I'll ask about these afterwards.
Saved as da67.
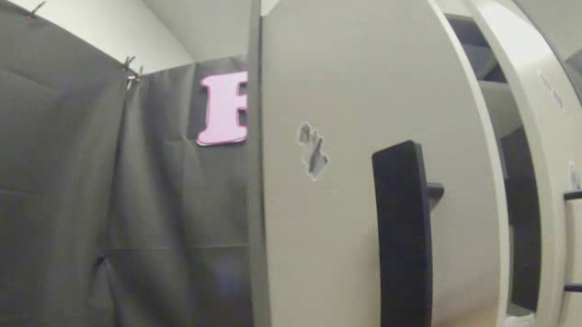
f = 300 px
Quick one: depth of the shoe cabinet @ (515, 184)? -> 53.1 cm.
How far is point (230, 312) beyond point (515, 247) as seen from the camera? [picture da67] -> 25.7 cm.
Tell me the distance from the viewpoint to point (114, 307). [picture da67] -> 75.5 cm.
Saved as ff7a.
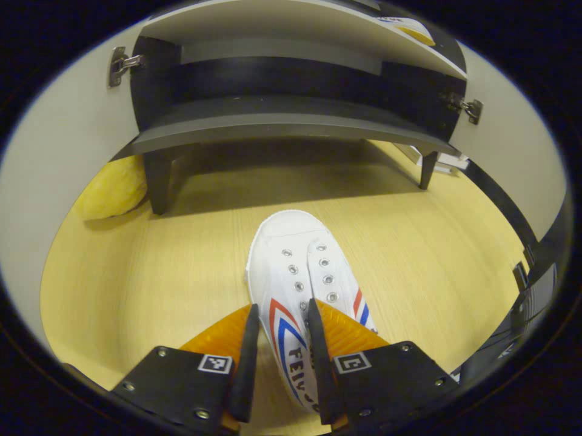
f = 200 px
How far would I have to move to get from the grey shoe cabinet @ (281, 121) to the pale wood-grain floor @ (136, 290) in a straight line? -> 24.3 cm.
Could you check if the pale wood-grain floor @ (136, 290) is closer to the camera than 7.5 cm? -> No.
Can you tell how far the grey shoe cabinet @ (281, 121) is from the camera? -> 15.7 cm.
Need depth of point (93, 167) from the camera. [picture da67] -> 86.4 cm.
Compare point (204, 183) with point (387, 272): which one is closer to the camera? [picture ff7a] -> Point (387, 272).
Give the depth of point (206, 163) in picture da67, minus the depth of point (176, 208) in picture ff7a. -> 71.8 cm.
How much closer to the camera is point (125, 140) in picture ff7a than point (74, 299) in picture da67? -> 50.8 cm.
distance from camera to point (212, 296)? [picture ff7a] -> 15.7 cm.
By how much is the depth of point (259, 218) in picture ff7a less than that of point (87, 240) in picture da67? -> 52.7 cm.
